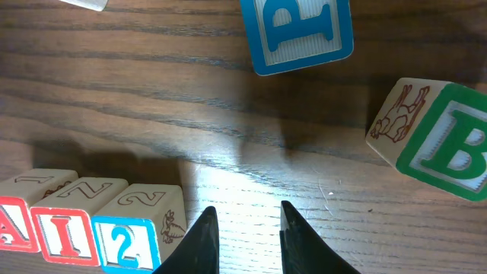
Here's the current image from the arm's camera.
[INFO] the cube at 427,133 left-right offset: Right by 5.7 cm.
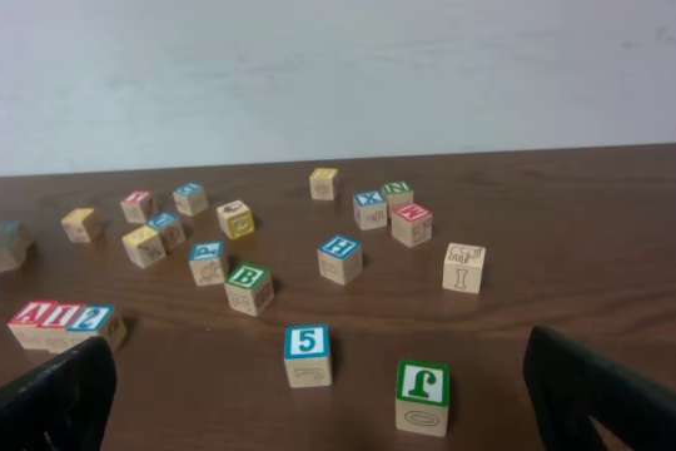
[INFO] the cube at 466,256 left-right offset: Right by 12.8 cm.
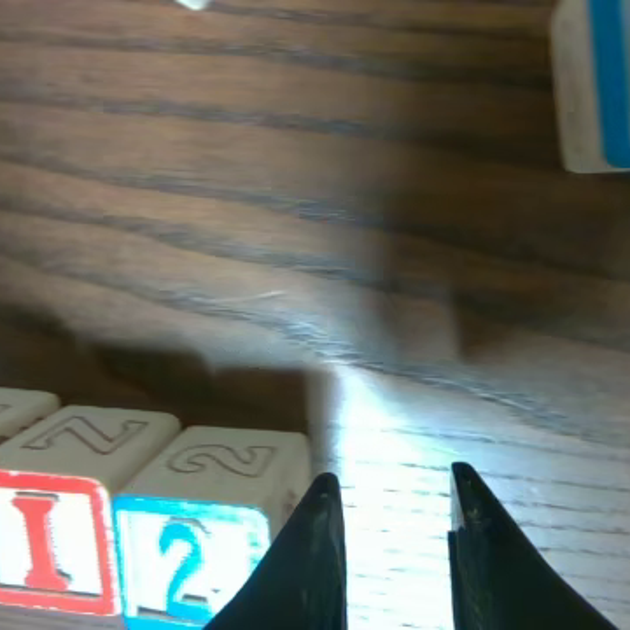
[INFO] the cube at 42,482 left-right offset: Left by 6.1 cm.
